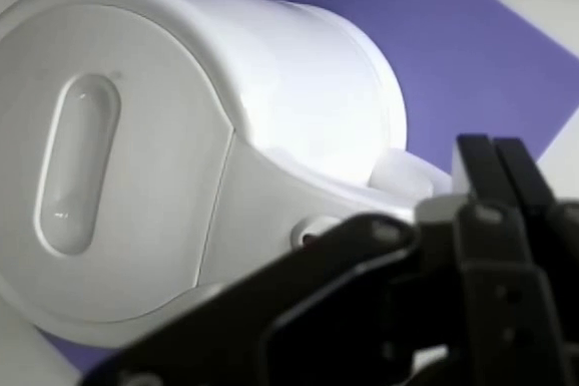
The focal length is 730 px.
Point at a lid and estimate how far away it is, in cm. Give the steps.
Pixel: (86, 118)
Endpoints: (39, 325), (118, 7)
Size in pixels = √((118 - 39)² + (325 - 7)²) = 328 px
Actual size ≈ 10.9 cm
Depth = focal length · actual size / size in pixels = 730 · 10.9 / 328 = 24.3 cm
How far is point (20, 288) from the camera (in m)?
0.25
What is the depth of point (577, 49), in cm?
37.1
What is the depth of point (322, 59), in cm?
30.5
